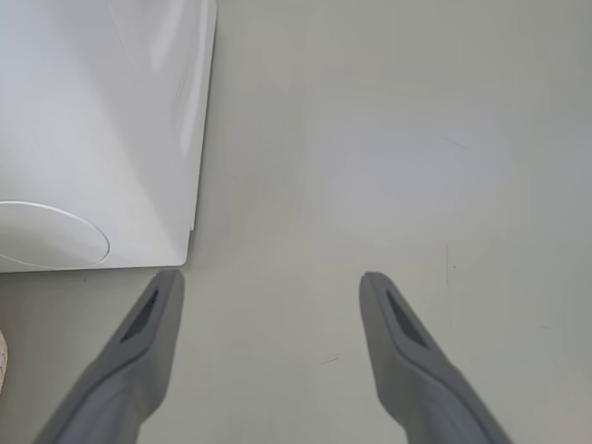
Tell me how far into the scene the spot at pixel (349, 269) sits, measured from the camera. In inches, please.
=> 15.7
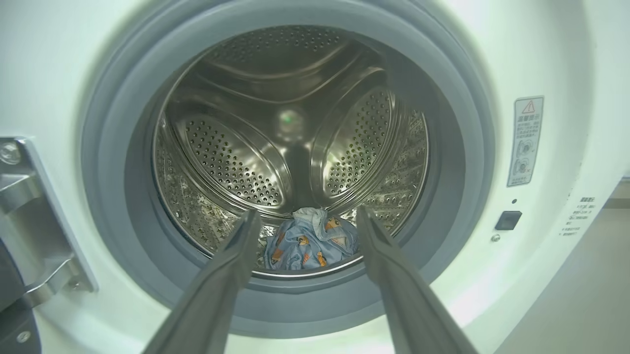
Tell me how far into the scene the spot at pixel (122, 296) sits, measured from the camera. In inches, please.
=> 8.1
